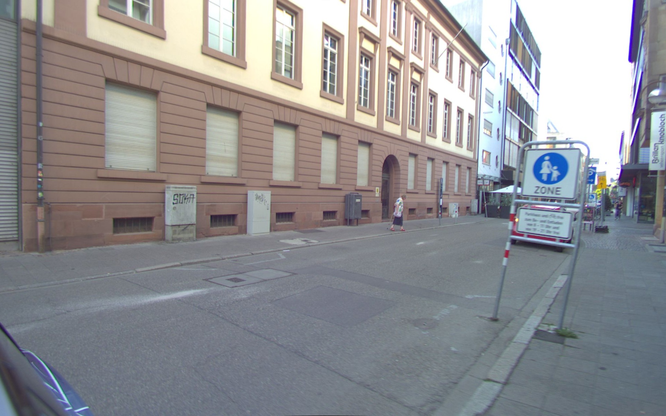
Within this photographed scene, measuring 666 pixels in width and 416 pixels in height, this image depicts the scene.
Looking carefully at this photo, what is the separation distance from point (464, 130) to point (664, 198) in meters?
14.8

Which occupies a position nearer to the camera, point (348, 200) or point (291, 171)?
point (291, 171)

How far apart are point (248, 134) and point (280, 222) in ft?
11.3

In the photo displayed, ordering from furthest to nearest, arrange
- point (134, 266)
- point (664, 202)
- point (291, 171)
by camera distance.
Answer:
point (664, 202) > point (291, 171) > point (134, 266)

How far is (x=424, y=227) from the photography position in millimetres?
17839

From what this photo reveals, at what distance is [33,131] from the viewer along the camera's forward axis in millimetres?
7381

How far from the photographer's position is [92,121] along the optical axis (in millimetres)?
8204

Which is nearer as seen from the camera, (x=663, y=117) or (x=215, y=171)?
(x=215, y=171)

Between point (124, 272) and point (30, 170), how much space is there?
3.14 meters

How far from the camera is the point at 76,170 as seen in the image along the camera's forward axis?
801 cm

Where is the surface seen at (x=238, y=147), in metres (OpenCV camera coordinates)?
(-3.00, -1.94, 11.62)

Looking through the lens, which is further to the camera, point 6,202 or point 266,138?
point 266,138

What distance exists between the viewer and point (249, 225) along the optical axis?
11668 millimetres

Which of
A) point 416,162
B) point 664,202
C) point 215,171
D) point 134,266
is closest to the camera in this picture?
point 134,266

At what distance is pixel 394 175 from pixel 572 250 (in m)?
10.2

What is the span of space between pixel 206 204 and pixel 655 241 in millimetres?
16371

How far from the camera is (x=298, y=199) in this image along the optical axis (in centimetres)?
1368

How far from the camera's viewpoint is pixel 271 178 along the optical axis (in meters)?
12.5

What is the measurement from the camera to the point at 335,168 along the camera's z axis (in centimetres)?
1577

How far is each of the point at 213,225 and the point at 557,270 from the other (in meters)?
9.48

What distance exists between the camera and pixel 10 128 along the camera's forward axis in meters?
7.29

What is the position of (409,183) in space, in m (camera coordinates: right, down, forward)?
(5.11, -1.41, 21.63)

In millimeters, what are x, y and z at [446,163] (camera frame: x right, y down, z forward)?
(8970, -3221, 26158)
